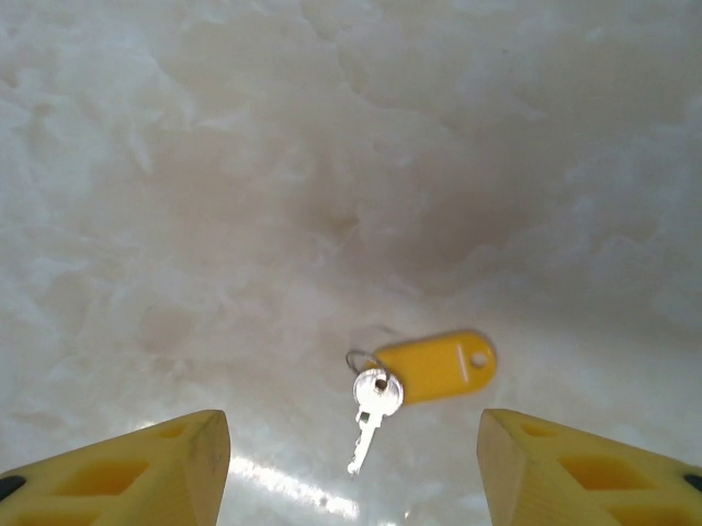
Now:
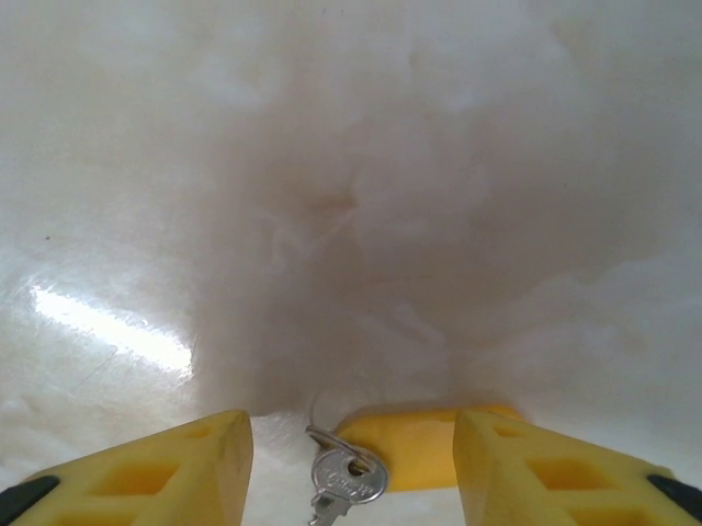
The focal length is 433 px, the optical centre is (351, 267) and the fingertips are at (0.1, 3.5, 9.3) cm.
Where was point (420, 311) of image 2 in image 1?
[404, 277]
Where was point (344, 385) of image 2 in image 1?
[365, 329]
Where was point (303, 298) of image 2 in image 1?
[336, 278]
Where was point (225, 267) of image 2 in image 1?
[293, 266]
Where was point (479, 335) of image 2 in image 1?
[443, 288]
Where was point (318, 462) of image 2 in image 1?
[356, 383]
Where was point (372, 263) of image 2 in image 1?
[372, 252]
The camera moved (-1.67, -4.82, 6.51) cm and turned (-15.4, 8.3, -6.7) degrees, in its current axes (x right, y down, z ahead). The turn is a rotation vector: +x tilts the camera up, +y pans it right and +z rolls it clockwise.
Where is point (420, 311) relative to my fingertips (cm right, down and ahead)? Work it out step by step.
In image 1: (404, 277)
Lens distortion: small
Corrected for the turn = (404, 277) rotated by (15.4, -8.3, 6.7) degrees = (347, 161)
Shift in y = 161 − 311 = -150 px
Pixels from centre = 161 − 267 = -106 px
Depth = (focal length × move down − pixels from centre × move ahead) ÷ shift = (433 × (-4.82) − (-106) × 6.51) ÷ (-150) = (-2087.06 − (-690.06)) ÷ (-150) = -1397 ÷ (-150) = 9.3 cm
Right of the camera = (x − centre x) × depth ÷ focal length = (420 − 351) × 9.3 ÷ 433 = 1.5 cm
Down from the camera = (y − centre y) × depth ÷ focal length = (311 − 267) × 9.3 ÷ 433 = 0.9 cm
Offset = (right, down, depth) − fingertips = (1.5, 0.9, 9.3) − (0.1, 3.5, 9.3) = (1.4, -2.6, 0.0) cm
Between the fingers? no
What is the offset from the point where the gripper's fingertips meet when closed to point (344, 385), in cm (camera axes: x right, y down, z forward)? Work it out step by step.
In image 1: (365, 329)
Lens distortion: small
Corrected for the turn = (365, 329) rotated by (15.4, -8.3, 6.7) degrees = (301, 209)
Shift in y = 209 − 385 = -176 px
Pixels from centre = 209 − 267 = -58 px
Depth = (focal length × move down − pixels from centre × move ahead) ÷ shift = (433 × (-4.82) − (-58) × 6.51) ÷ (-176) = (-2087.06 − (-377.58)) ÷ (-176) = -1709.48 ÷ (-176) = 9.7 cm
Right of the camera = (x − centre x) × depth ÷ focal length = (344 − 351) × 9.7 ÷ 433 = -0.2 cm
Down from the camera = (y − centre y) × depth ÷ focal length = (385 − 267) × 9.7 ÷ 433 = 2.6 cm
Offset = (right, down, depth) − fingertips = (-0.2, 2.6, 9.7) − (0.1, 3.5, 9.3) = (-0.3, -0.9, 0.4) cm
Between the fingers? maybe
